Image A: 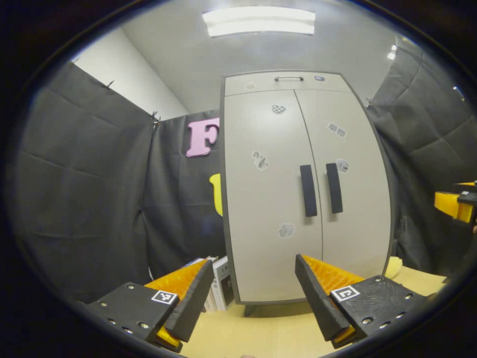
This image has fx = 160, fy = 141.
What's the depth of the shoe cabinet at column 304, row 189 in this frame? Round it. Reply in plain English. Approximately 38 cm.
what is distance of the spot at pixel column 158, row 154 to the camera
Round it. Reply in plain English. 110 cm.
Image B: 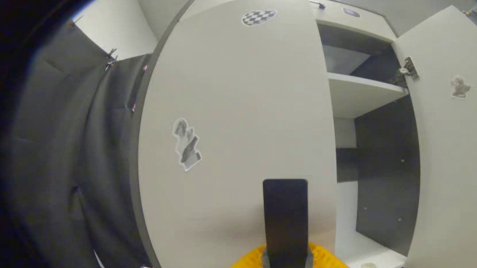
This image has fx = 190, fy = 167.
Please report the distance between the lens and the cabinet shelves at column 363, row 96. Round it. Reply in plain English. It's roughly 35 cm from the lens.
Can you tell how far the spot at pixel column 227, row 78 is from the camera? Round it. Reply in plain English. Around 27 cm.
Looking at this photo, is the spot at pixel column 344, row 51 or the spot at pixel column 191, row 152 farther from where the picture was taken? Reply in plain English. I think the spot at pixel column 344, row 51.
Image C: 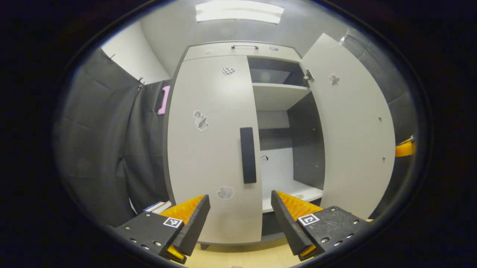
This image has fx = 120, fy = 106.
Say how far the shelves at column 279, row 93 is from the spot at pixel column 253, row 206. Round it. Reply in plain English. Estimated: 48 cm.
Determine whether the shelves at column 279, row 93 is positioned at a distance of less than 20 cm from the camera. No.
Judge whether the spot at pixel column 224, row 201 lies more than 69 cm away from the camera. No.
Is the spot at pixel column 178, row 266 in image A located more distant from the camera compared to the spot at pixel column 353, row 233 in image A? Yes.
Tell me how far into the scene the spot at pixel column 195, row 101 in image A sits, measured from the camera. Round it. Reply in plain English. Its depth is about 251 cm.
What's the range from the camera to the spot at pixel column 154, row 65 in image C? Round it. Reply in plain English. Somewhere near 144 cm.
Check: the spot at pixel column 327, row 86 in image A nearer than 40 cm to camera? No.
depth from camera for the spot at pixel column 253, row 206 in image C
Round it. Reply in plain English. Close to 29 cm.
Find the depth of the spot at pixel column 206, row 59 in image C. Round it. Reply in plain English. Around 38 cm.
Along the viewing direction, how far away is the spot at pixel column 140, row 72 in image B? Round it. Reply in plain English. It's about 92 cm away.
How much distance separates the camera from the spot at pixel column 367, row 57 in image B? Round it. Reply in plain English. I'd estimate 40 cm.
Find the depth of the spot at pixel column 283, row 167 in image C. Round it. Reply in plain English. About 63 cm.
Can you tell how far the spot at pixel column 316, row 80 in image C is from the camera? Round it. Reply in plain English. Somewhere near 33 cm.
